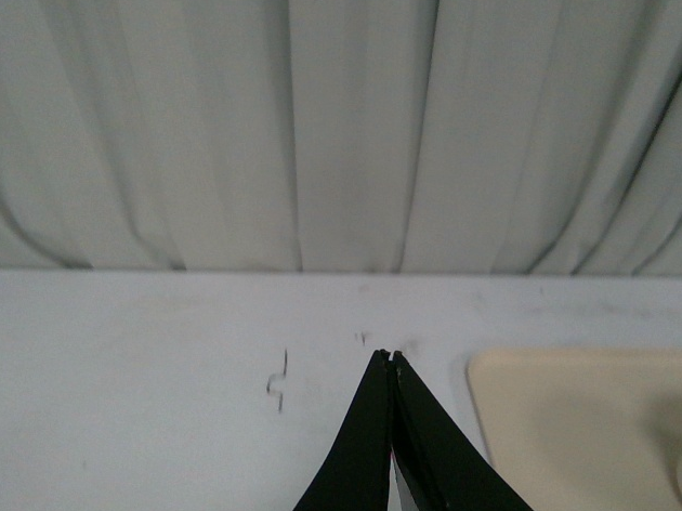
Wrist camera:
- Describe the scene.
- A white surface with a few dark marks sits in front of a pale, pleated curtain. A beige, round-cornered flat object lies at the right, with part of something pale at the photo's edge. Dark, pointed gripper fingers reach in from the bottom.
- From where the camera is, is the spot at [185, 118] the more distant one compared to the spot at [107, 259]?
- no
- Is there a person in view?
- No, there is no person in view.
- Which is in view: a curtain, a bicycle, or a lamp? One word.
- Curtain
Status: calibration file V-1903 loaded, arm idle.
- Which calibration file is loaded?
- The loaded calibration file is V-1903.
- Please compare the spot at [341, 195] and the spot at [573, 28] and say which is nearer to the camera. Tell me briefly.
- That would be the spot at [573, 28].
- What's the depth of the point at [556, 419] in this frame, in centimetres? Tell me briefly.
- Roughly 36 cm.
